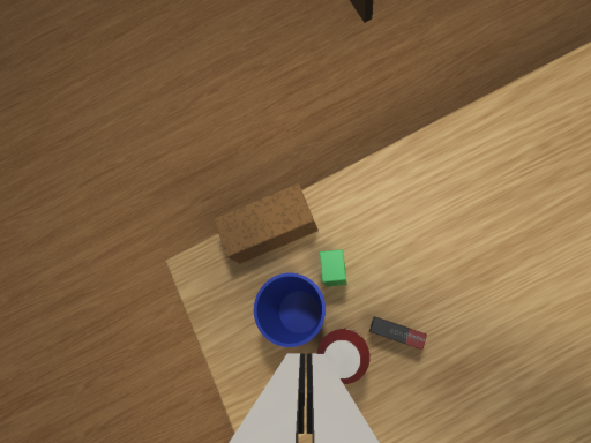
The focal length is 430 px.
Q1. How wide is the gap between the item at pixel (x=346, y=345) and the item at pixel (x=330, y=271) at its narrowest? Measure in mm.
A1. 48

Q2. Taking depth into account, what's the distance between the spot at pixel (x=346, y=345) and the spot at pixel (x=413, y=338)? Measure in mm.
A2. 111

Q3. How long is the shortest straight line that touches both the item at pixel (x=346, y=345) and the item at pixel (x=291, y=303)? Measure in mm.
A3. 7

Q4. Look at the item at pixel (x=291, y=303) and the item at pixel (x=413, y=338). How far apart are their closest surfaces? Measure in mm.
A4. 50

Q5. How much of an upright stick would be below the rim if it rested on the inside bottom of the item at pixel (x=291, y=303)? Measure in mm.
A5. 77

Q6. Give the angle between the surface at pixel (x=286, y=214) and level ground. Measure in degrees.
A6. 0

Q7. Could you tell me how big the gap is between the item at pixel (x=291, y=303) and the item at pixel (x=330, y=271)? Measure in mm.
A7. 9

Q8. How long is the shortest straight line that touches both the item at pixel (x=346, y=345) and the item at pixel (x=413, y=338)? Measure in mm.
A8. 9

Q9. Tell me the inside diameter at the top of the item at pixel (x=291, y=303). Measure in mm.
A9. 63

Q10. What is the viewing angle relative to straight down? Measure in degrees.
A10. 16

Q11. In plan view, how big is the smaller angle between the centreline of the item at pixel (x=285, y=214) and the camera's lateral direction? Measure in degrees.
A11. 22

